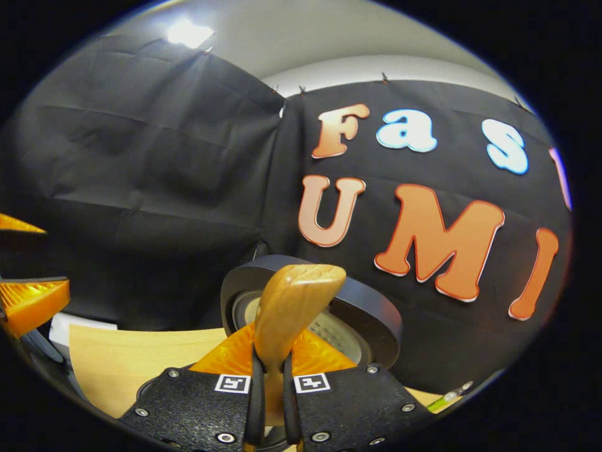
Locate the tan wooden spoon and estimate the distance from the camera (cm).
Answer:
[290,314], 8.2 cm

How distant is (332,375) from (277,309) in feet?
0.15

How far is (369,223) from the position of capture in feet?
1.95

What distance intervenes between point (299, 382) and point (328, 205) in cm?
67.6

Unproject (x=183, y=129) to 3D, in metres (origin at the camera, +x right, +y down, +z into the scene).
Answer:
(-0.499, -0.497, 0.683)

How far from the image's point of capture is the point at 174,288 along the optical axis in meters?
0.88

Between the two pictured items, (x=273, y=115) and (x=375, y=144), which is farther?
(x=273, y=115)

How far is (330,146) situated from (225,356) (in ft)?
2.67

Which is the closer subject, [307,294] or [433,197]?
[307,294]

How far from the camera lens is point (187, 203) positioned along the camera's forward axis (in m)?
0.79

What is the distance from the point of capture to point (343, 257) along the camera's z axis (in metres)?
0.64

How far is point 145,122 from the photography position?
22.04 inches

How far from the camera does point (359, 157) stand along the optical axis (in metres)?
0.65

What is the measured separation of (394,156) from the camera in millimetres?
572

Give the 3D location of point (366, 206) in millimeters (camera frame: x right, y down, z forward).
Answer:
(205, -69, 599)

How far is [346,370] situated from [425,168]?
0.63 meters

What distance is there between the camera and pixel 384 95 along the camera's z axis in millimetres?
596

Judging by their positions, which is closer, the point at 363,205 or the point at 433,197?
the point at 433,197
